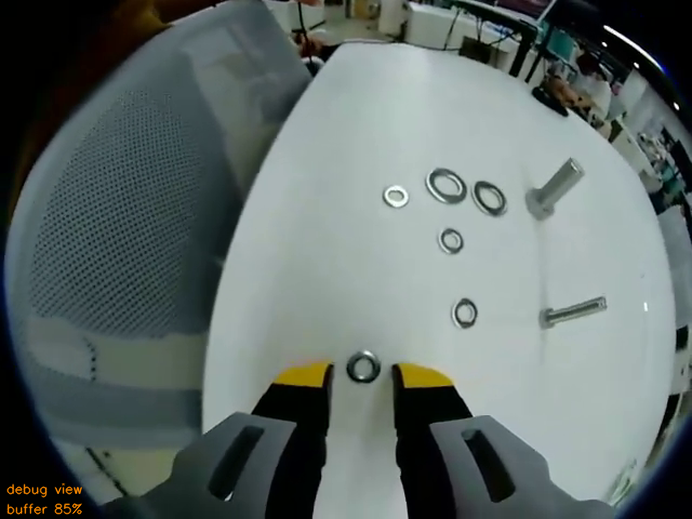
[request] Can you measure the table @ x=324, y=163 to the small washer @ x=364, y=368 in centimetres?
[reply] The real-world distance between the table @ x=324, y=163 and the small washer @ x=364, y=368 is approximately 15.3 centimetres.
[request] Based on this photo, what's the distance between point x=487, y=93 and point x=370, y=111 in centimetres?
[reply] Point x=487, y=93 and point x=370, y=111 sit about 22.3 centimetres from each other.
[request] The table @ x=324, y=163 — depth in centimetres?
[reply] From the viewpoint of this photo, the table @ x=324, y=163 is 17.4 centimetres away.
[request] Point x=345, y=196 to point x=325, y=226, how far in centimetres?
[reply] In the real scene, point x=345, y=196 and point x=325, y=226 are separated by 2.8 centimetres, point to point.
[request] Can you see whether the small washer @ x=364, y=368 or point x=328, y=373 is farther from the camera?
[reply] As for the small washer @ x=364, y=368 and point x=328, y=373, the farther away is the small washer @ x=364, y=368.
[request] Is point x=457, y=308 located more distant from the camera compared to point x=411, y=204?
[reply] no
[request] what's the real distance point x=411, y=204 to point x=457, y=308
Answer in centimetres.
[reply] A string stretched from point x=411, y=204 to point x=457, y=308 would measure 7.9 centimetres.
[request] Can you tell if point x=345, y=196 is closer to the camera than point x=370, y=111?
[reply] yes
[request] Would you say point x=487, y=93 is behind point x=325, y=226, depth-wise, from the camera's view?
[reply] yes
